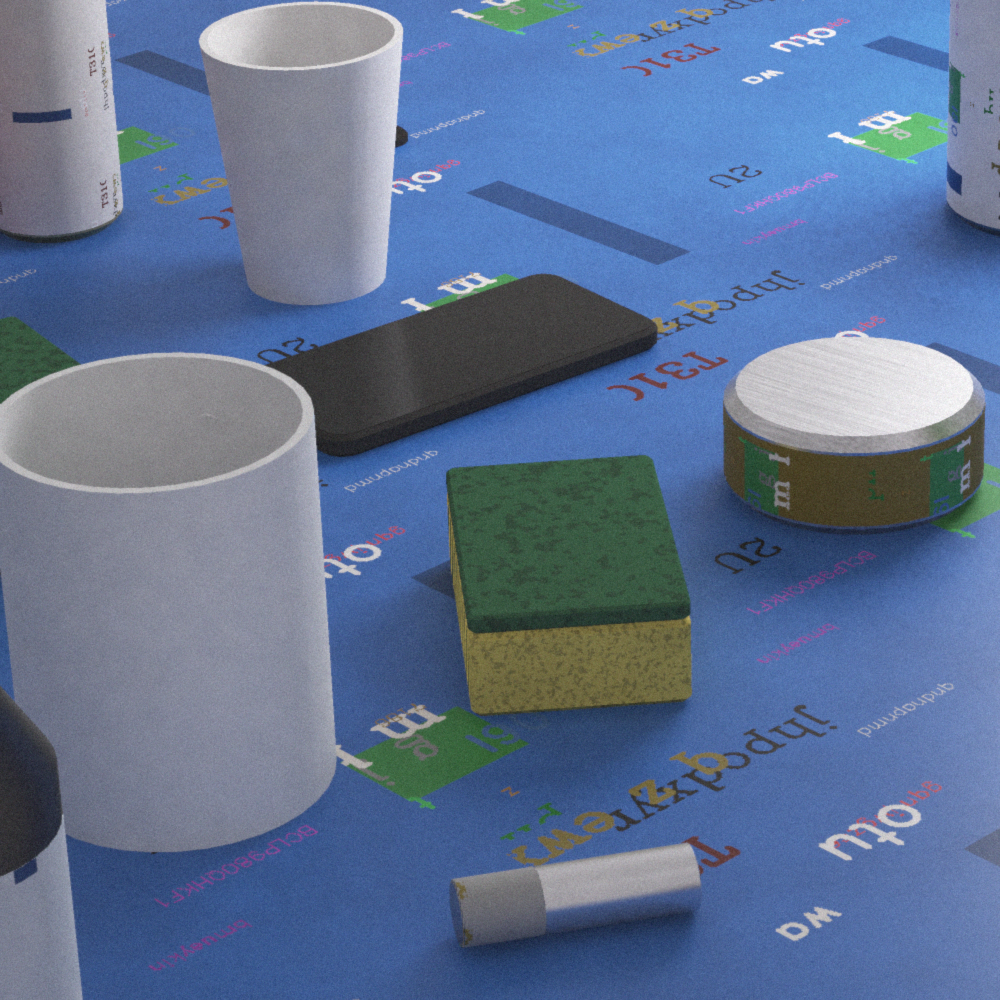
Guess how far the cup at (307, 143) is from the lens. [feet] Just the number. Answer: 4.3
What's the camera depth reading for the phone at (460, 360)? [feet] Just the number. Answer: 4.2
In terms of distance from the camera, does the can at (854, 435) exceed the spot at pixel (320, 225)? True or false? Answer: false
In three-dimensional space, how far apart are the can at (854, 435) and the spot at pixel (261, 340)? [feet] Just the number. Answer: 0.9
how far away is the battery at (575, 894) from the camera in this shot
[feet] Just the number. Answer: 3.2
Which lies at a shorter distance from the camera: the spot at pixel (261, 340) or the spot at pixel (149, 749)? Answer: spot at pixel (149, 749)
Guess how far the spot at pixel (198, 121) is from the lens. [feet] Just the number. Answer: 5.0
The phone at (460, 360) is how far from the cup at (307, 143)? [feet] Just the number. Answer: 0.3
